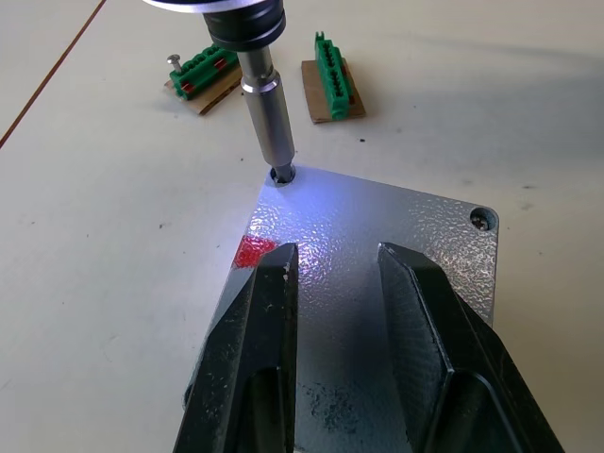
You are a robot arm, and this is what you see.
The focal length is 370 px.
[request] Ranking the screw at <480, 221> and the point at <121, 214> by distance from the camera, which comes out farther?
[reply] The point at <121, 214>
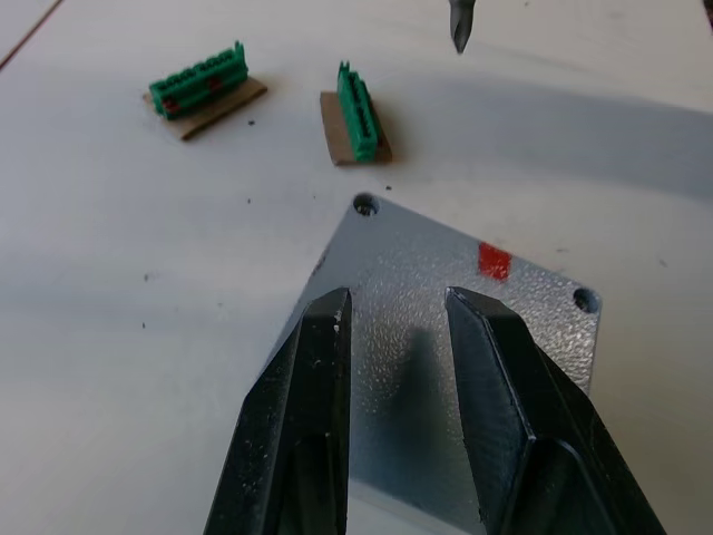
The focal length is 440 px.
[request] Ranking the lid at <407, 251> and the point at <377, 117> by distance from the camera, which comes out farther?
[reply] The point at <377, 117>
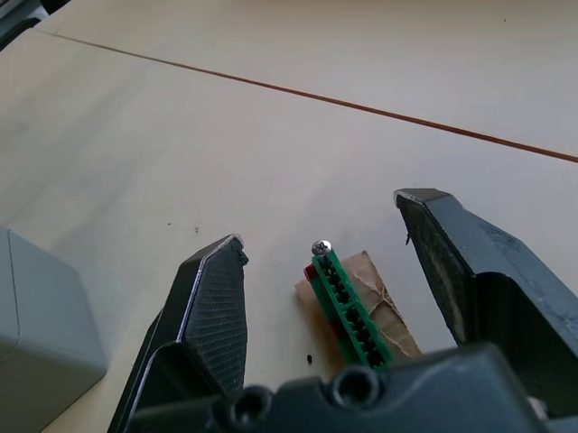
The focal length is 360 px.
[request] Ranking the green terminal block at <348, 302> and the point at <125, 253> by distance from the camera, which comes out farther?
[reply] The point at <125, 253>
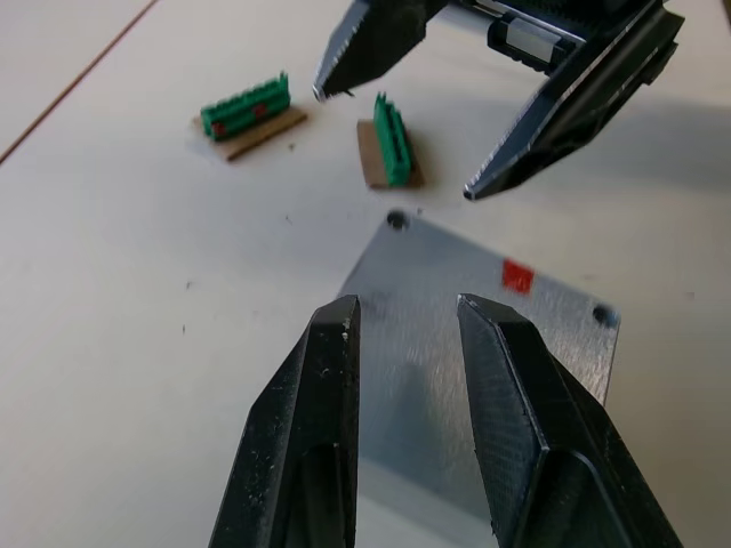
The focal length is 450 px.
[request] Ranking the flat grey lid at <420, 343> and the point at <226, 111> by distance from the camera, which comes out farther?
[reply] The point at <226, 111>
